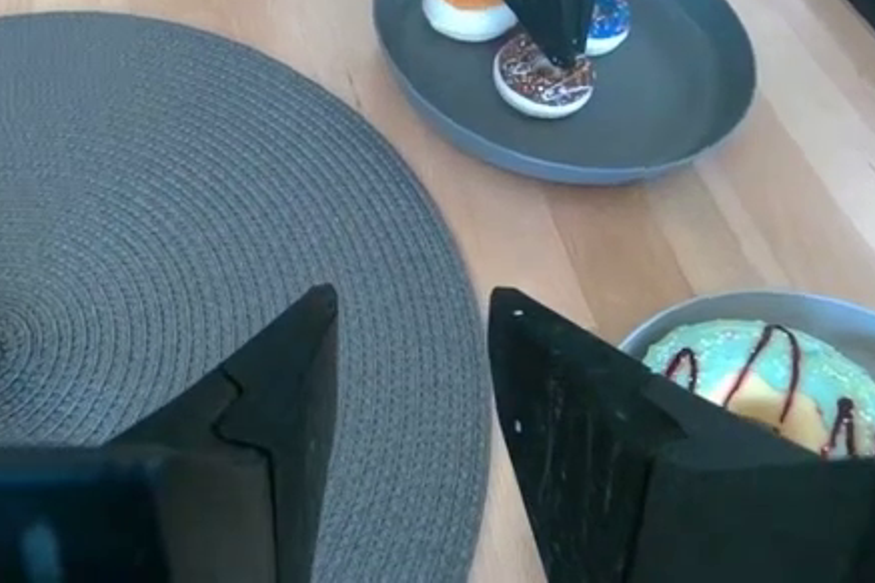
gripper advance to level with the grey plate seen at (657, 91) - 23.8 cm
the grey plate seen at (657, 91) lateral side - right
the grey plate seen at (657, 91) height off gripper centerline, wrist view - up: 0.2 cm
